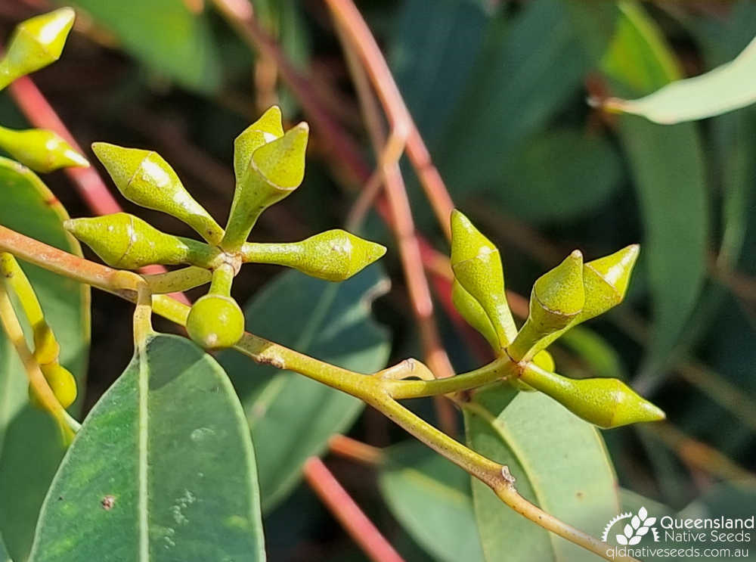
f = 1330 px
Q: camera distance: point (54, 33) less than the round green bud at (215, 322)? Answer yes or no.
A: no
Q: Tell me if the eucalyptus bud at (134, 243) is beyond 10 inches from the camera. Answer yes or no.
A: no
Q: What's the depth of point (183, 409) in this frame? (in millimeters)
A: 146 millimeters
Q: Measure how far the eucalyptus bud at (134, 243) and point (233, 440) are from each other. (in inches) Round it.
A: 1 inch
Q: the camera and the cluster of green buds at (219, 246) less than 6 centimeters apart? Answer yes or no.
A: no
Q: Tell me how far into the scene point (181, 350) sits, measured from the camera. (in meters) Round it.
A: 0.15 meters
